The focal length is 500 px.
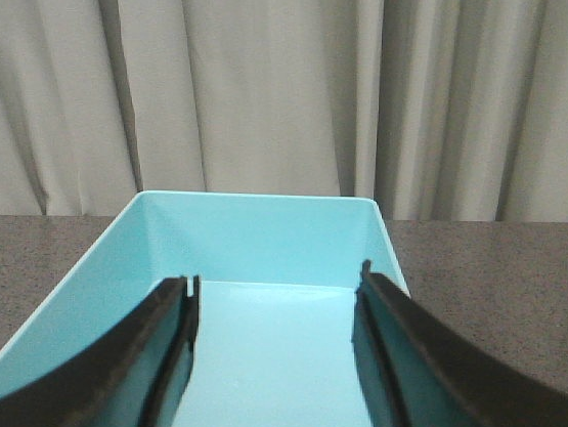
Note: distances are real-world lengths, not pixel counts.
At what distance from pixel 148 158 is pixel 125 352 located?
1.995 ft

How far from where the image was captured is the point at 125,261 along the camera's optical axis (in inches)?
17.93

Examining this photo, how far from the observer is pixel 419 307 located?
0.098m

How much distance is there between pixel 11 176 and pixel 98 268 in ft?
1.200

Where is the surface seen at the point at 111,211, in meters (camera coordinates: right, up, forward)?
(-0.243, 0.003, 0.702)

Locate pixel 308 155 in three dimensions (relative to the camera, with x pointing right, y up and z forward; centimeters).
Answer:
(3.3, 7.9, 67.4)

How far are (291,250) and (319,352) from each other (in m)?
0.117

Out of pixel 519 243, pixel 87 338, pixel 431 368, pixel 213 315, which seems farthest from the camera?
pixel 519 243

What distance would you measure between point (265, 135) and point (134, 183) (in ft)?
0.632

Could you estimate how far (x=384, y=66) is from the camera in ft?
2.171

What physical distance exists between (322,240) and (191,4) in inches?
13.21

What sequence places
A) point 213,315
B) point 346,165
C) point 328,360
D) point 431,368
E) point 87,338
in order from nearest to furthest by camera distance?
point 431,368 < point 87,338 < point 328,360 < point 213,315 < point 346,165

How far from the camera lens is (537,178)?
27.98 inches

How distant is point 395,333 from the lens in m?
0.094

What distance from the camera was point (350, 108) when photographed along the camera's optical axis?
0.670 m

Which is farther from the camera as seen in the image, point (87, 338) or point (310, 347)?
point (310, 347)

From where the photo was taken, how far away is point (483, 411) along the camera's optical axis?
66 millimetres

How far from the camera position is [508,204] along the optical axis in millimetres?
748

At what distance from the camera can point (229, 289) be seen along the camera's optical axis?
20.87 inches

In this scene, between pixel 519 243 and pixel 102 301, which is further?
pixel 519 243

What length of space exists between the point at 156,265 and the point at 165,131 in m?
0.198

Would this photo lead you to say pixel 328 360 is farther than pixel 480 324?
No

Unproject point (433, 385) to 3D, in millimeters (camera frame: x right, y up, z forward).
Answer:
(22, -25, 77)
